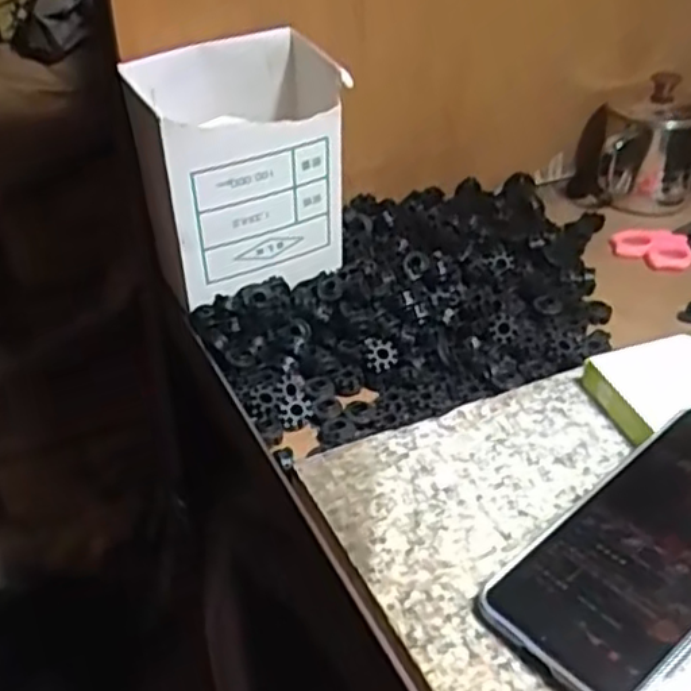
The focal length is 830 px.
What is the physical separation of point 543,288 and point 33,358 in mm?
689

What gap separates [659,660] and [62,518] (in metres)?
1.05

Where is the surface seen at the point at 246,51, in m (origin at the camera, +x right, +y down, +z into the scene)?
(-0.063, -0.187, 0.532)

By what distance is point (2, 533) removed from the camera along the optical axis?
1.20m

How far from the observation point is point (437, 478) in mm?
426

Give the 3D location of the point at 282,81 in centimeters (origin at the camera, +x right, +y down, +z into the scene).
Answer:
(-4.1, -17.2, 54.5)

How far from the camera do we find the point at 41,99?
2.953ft

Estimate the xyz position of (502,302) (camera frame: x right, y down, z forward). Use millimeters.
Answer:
(103, -28, 554)

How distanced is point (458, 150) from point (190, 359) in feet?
1.86

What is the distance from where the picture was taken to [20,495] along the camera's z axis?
1174 mm

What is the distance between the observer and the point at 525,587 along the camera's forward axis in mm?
356

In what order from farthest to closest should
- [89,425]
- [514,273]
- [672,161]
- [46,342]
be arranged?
1. [89,425]
2. [46,342]
3. [672,161]
4. [514,273]

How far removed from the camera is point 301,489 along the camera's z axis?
0.43 metres

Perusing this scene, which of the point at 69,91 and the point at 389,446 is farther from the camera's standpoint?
the point at 69,91

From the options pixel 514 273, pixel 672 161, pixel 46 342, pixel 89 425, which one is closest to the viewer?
pixel 514 273

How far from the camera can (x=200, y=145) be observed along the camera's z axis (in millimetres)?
474

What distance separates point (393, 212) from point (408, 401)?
0.20 metres

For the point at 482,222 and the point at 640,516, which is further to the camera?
the point at 482,222

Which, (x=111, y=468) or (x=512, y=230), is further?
(x=111, y=468)

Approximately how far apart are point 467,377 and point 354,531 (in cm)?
14.8

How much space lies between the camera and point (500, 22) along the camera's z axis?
0.62 m

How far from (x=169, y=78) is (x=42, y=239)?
52.0 centimetres

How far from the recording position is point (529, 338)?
0.53 meters
